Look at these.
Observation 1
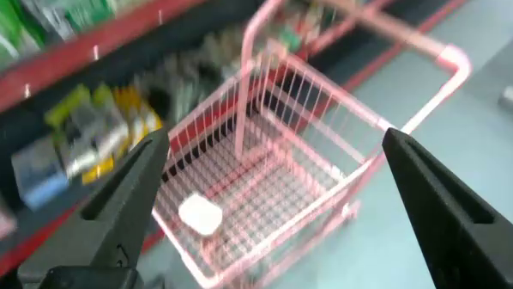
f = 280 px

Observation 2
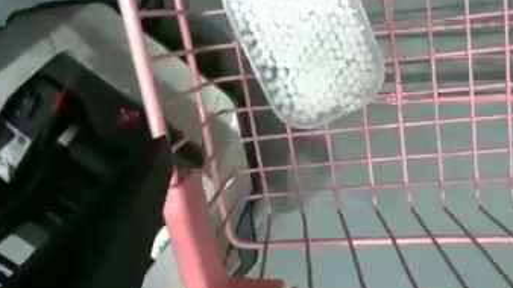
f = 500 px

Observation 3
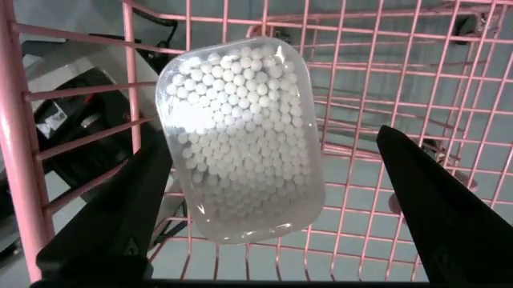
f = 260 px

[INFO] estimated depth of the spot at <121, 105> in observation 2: 80.6 centimetres.
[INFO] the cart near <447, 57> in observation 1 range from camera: 46.6 centimetres.
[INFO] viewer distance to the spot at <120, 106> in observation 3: 63.0 centimetres.
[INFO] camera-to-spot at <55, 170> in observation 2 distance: 82.4 centimetres.
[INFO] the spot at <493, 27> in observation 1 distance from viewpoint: 181.5 centimetres.
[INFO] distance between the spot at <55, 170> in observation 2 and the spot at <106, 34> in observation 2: 23.0 centimetres.
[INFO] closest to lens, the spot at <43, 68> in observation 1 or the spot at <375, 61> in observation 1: The spot at <43, 68> in observation 1.
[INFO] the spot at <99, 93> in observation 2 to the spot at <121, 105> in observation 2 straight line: 4.0 centimetres.
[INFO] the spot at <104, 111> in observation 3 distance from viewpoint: 64.5 centimetres.
